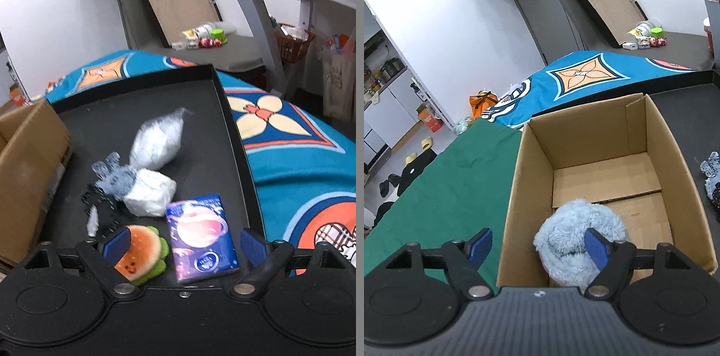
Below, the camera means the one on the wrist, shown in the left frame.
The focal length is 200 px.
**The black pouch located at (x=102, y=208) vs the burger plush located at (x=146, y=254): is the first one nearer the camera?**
no

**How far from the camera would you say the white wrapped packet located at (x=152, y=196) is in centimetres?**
18.3 cm

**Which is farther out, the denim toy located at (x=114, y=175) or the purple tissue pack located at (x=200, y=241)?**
the denim toy

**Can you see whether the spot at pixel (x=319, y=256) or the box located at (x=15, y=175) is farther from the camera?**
the box located at (x=15, y=175)

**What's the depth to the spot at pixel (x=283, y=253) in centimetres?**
7.6 cm

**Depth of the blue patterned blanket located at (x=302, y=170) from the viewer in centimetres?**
19.6 cm

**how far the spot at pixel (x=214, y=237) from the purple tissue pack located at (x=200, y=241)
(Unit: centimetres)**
1.2 cm

